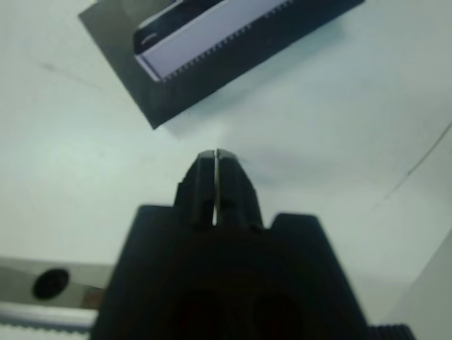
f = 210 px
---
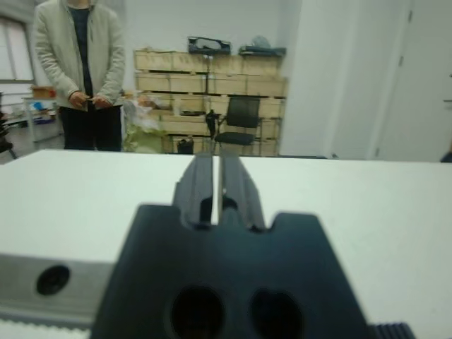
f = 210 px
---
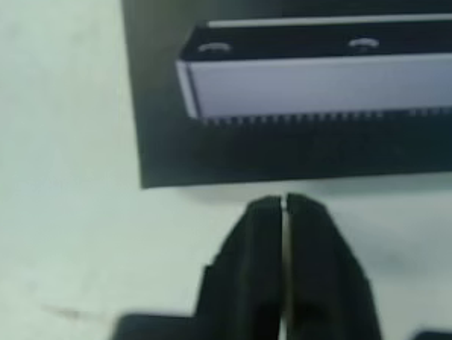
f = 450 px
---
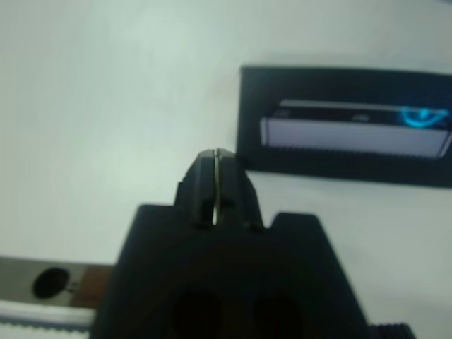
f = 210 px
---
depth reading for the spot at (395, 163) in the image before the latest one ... 123 mm
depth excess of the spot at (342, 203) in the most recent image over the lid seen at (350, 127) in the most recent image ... 31 mm
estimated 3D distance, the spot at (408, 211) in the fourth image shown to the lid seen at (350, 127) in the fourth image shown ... 76 mm
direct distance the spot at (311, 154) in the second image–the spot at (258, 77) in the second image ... 1206 mm
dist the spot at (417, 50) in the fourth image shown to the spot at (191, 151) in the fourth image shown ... 138 mm
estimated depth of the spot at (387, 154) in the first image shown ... 142 mm
